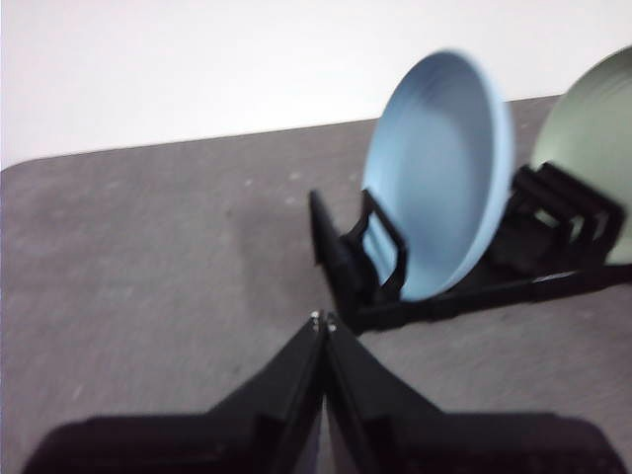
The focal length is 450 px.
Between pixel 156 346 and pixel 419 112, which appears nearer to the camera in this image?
pixel 156 346

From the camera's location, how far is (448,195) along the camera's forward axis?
363 millimetres

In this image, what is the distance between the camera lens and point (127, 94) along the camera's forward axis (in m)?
0.72

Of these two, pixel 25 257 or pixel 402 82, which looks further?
pixel 25 257

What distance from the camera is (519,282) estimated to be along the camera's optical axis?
38.0 centimetres

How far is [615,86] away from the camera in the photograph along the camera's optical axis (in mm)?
435

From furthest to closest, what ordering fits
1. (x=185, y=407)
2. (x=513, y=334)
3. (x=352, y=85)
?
(x=352, y=85) → (x=513, y=334) → (x=185, y=407)

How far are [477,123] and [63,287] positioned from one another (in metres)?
0.41

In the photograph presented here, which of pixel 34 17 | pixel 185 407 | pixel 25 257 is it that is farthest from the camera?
pixel 34 17

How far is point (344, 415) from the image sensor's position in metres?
0.09

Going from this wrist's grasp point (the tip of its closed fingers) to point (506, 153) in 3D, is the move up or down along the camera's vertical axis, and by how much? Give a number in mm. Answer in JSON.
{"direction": "up", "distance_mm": 83}

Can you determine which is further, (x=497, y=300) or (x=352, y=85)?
(x=352, y=85)

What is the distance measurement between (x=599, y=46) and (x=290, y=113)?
611 millimetres

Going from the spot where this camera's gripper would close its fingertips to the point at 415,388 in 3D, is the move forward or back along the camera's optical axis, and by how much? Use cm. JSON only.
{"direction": "forward", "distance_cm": 19.7}

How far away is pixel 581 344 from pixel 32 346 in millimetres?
442

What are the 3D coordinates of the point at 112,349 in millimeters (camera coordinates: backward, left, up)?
(-369, 173, -91)

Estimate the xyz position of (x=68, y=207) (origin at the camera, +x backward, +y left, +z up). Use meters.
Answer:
(-0.584, 0.330, 0.039)

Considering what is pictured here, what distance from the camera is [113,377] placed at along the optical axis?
0.34 metres

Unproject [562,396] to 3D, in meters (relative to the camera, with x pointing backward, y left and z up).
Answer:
(-0.307, -0.162, -0.108)

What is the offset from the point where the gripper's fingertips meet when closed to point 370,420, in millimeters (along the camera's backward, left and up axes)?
(52, -6, 1)

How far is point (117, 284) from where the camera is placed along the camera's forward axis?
1.448ft

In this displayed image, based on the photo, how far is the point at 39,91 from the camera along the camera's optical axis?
2.273ft

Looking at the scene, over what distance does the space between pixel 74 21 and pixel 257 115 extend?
0.30m

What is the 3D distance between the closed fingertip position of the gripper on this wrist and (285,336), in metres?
0.26

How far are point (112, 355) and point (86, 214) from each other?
0.27 meters

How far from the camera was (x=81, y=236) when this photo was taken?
0.52 metres
